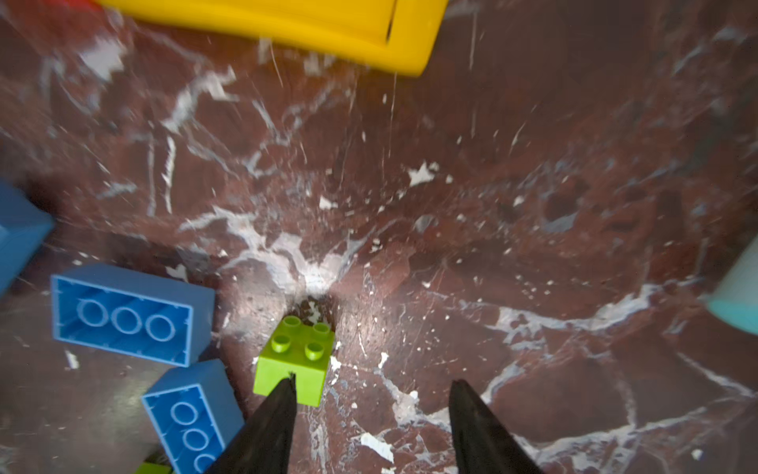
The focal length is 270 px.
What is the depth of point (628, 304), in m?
0.148
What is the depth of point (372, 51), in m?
0.095
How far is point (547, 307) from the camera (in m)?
0.149
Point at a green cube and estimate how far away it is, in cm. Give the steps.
Position in the image: (295, 360)
Edge pixels: (261, 351), (328, 366)
Size in the image = √((328 − 261)² + (366 − 351)²) = 69 px
Physical size ≈ 3.2 cm
Distance from the camera = focal length × physical size ÷ size in the image = 270 × 3.2 ÷ 69 = 12.5 cm
